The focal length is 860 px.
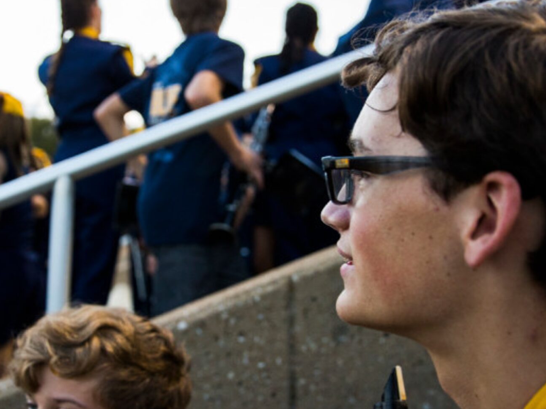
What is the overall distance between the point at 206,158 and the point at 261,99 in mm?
700

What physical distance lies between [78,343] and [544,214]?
56.6 inches

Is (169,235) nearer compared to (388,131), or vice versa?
(388,131)

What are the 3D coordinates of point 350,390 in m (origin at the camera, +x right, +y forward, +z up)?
(0.27, 2.94, -0.64)

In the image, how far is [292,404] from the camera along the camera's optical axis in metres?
2.94

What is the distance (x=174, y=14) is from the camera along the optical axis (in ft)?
12.7

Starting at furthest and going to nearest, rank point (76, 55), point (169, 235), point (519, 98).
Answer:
point (76, 55), point (169, 235), point (519, 98)

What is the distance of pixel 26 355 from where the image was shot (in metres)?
2.24

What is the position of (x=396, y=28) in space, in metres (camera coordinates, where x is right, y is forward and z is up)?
(0.20, 1.38, 0.28)

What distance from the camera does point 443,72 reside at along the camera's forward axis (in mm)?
1131

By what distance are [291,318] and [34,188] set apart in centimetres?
100

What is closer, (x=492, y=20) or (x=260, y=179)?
(x=492, y=20)

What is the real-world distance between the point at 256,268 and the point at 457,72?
3129mm

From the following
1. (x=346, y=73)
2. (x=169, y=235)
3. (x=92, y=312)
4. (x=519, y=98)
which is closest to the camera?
(x=519, y=98)

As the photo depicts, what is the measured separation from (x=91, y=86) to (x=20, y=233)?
2.65 feet

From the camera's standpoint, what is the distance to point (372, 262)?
122 centimetres

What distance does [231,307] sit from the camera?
2.95 m

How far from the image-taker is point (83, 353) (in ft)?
7.20

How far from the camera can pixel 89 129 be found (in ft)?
13.9

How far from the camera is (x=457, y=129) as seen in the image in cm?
112

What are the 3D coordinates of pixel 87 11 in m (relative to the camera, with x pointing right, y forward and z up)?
(-0.95, 4.37, 0.99)

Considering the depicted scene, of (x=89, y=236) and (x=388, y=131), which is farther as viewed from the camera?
(x=89, y=236)

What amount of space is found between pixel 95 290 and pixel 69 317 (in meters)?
1.81
